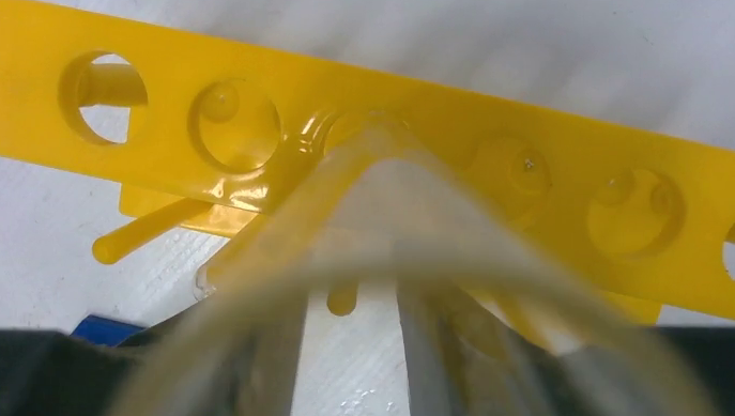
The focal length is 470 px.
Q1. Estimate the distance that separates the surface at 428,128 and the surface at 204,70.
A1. 5.1 cm

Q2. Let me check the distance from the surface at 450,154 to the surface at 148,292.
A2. 17.1 cm

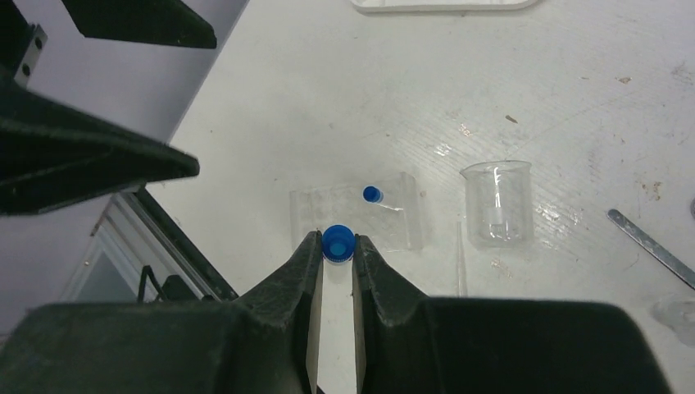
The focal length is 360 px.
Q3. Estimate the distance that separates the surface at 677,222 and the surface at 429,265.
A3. 20.0 cm

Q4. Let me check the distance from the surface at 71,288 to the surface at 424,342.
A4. 74.9 cm

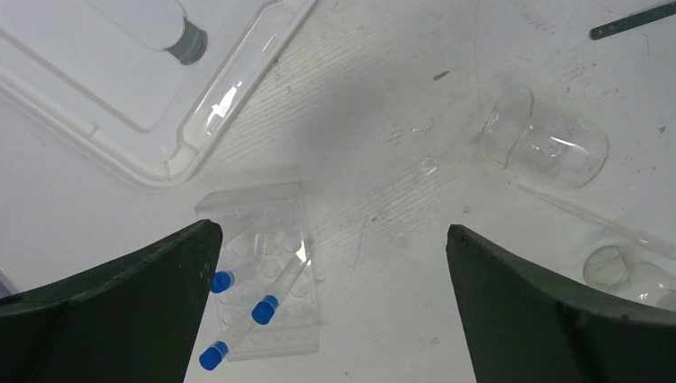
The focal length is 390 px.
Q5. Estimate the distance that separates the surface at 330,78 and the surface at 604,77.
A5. 21.1 cm

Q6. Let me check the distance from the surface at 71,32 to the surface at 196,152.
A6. 12.1 cm

